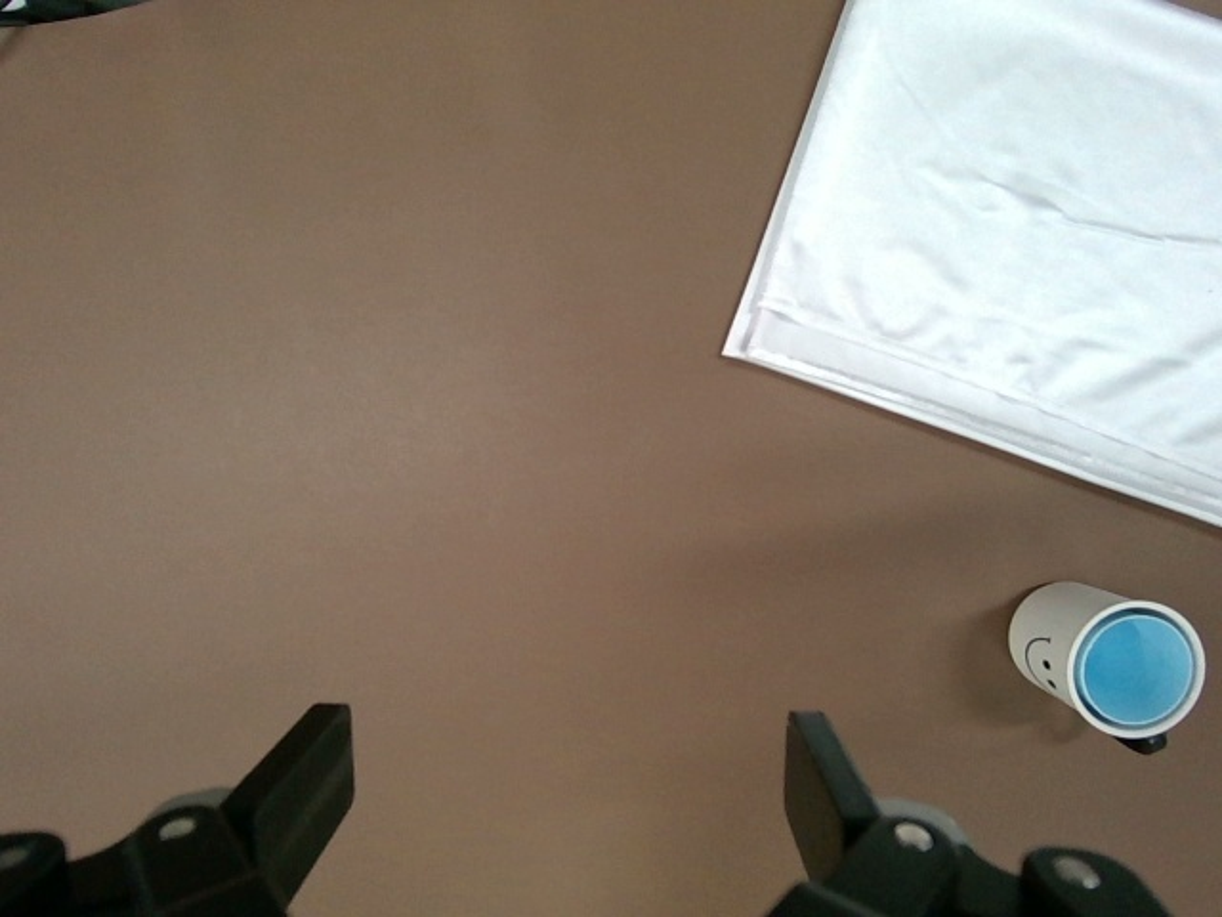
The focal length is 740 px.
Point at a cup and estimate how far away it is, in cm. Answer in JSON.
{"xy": [1117, 658], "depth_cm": 50.4}
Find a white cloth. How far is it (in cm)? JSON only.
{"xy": [990, 258], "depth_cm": 56.4}
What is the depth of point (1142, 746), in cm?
53.7
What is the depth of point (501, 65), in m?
0.554
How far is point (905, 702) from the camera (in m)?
0.584
